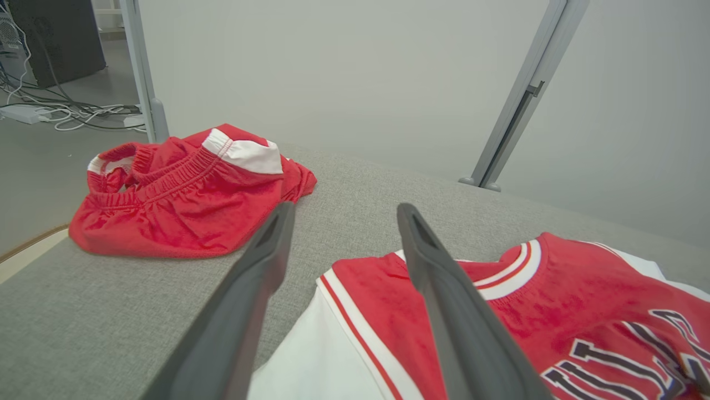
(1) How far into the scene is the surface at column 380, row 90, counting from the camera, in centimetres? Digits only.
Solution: 68.0
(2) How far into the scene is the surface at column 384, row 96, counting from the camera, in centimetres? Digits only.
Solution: 68.5
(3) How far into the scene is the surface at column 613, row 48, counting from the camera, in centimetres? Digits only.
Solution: 52.3
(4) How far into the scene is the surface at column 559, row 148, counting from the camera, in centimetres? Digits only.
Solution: 64.5
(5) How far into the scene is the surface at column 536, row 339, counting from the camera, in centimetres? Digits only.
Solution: 18.7
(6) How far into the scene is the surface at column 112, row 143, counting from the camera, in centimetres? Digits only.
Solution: 109.8
